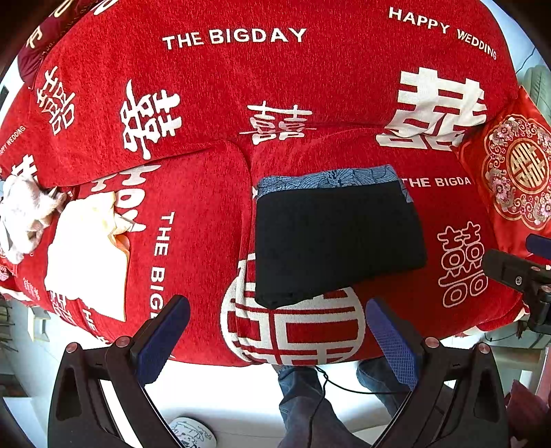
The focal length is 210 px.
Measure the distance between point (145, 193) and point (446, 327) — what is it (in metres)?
0.79

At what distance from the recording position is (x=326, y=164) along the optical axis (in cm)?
45.2

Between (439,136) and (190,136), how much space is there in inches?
28.38

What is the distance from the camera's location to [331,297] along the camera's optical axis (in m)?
0.35

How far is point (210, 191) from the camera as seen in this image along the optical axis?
0.46 metres

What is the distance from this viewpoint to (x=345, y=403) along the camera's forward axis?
2.176 feet

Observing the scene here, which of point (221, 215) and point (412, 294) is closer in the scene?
point (412, 294)

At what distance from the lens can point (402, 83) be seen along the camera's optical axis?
0.34 metres

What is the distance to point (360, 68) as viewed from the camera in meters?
0.33

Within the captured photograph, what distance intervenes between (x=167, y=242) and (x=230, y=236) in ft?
0.46

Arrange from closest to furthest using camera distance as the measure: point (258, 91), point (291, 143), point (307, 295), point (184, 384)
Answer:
point (307, 295) → point (258, 91) → point (291, 143) → point (184, 384)

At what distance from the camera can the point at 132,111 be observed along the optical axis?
14.54 inches

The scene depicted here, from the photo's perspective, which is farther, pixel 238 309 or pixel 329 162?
pixel 329 162

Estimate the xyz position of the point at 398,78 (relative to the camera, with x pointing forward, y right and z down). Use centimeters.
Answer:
(33.0, 28.1, -35.9)

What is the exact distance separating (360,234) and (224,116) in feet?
1.34

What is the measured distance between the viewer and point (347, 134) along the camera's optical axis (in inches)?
17.93

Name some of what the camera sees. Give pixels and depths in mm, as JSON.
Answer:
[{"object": "folded pants", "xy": [338, 238], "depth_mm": 313}, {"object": "sofa", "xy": [207, 86], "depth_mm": 382}]

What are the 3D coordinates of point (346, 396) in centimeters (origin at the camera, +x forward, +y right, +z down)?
(67.2, 30.0, 68.7)
